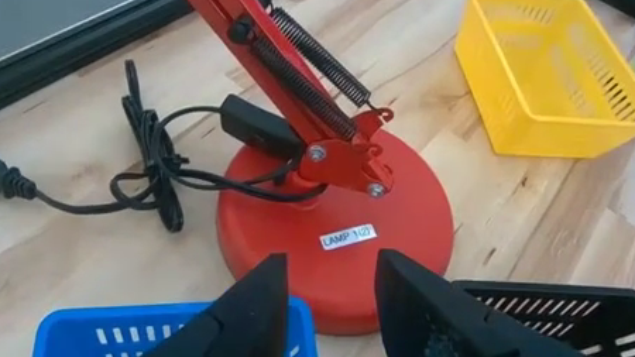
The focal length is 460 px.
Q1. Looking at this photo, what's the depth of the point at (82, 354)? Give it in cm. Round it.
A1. 20

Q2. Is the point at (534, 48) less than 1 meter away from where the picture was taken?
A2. Yes

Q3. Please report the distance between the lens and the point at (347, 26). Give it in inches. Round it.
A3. 17

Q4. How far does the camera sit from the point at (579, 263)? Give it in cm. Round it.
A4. 32

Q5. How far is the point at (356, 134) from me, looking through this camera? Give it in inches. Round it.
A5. 9

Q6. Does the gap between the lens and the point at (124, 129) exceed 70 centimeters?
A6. No

